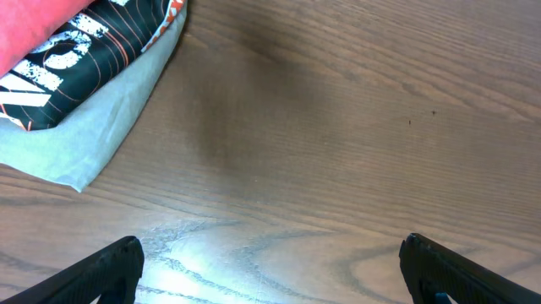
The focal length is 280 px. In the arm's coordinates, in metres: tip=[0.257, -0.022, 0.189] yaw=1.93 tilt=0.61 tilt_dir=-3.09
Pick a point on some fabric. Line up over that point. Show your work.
Fabric: pixel (62, 154)
Where the gripper would land: (231, 206)
Offset right in the picture ≈ -0.150 m
Offset up in the picture ≈ 0.047 m
Picture right, in the arm's axes = (cos(yaw), sin(yaw)) = (cos(1.93), sin(1.93)) = (-0.352, 0.936)
Picture up, in the arm's axes = (-sin(yaw), cos(yaw)) = (-0.936, -0.352)
Move = offset right * picture right + offset up * picture up = -0.150 * (-0.352, 0.936) + 0.047 * (-0.936, -0.352) = (0.009, -0.157) m
New position = tip + move = (0.257, -0.022) + (0.009, -0.157) = (0.266, -0.179) m
Length of the move = sqrt(0.009^2 + (-0.157)^2) = 0.157 m
Lined up before the move (within 0.02 m)? 0.157 >= 0.02, so no
